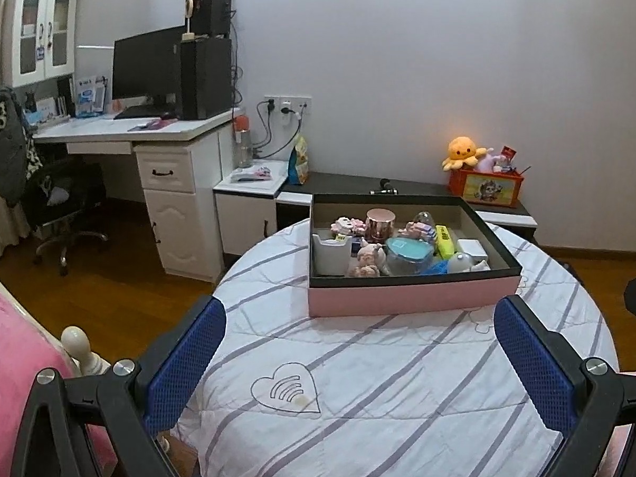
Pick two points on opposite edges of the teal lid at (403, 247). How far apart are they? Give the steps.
Physical size ~ 6.7 cm
Edges: (386, 244), (431, 254)
Size in pixels = sqrt((431 - 386)**2 + (254 - 244)**2) = 46 px
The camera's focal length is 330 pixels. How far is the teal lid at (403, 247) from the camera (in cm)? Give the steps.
Distance from the camera = focal length * physical size / size in pixels = 330 * 6.7 / 46 = 48.1 cm
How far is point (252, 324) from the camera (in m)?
0.35
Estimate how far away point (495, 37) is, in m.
1.34
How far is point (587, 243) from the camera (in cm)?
173.4
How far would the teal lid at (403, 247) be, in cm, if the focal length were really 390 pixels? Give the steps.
Distance from the camera = focal length * physical size / size in pixels = 390 * 6.7 / 46 = 56.8 cm
